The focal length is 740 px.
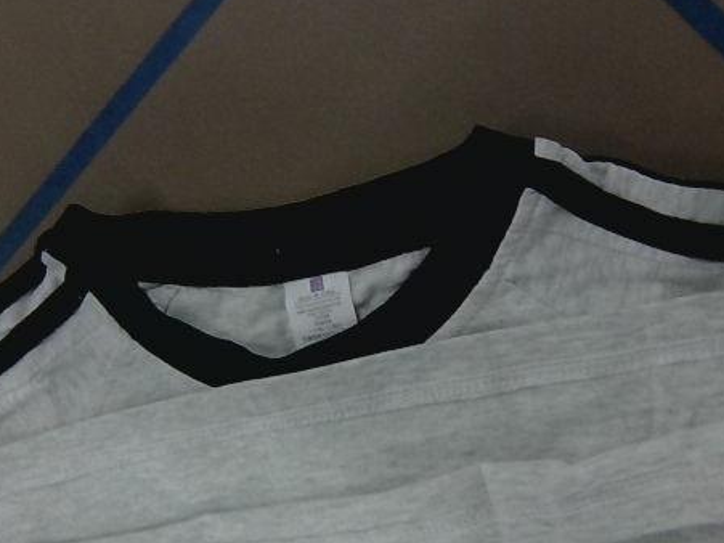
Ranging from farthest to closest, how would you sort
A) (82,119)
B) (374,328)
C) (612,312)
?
1. (82,119)
2. (374,328)
3. (612,312)

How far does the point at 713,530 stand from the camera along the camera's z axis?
0.252m

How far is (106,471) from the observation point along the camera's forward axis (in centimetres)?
30.3

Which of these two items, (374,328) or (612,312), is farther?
(374,328)

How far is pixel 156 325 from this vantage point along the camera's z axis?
11.65 inches

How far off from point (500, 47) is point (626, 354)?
0.115 meters

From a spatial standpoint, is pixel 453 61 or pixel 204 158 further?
pixel 204 158

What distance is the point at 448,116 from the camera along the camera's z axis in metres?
0.264

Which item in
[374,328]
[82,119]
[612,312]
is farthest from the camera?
[82,119]

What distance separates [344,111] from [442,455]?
0.132m

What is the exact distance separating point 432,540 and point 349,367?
2.83 inches

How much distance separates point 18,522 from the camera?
0.316 m

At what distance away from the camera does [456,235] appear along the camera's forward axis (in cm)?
26.6

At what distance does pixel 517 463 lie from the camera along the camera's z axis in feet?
0.874

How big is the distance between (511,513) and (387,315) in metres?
0.085

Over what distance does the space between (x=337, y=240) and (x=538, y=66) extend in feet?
0.307

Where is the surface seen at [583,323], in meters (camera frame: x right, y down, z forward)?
(0.078, 0.018, 0.258)

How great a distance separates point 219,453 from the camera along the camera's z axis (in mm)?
291

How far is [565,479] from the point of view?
0.262 m

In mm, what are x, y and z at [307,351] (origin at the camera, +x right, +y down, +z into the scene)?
(-21, 30, 281)

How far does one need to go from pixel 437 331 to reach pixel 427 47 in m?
0.102

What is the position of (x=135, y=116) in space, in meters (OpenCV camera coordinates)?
(-0.088, -0.060, 0.293)

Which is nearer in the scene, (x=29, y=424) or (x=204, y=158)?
(x=204, y=158)
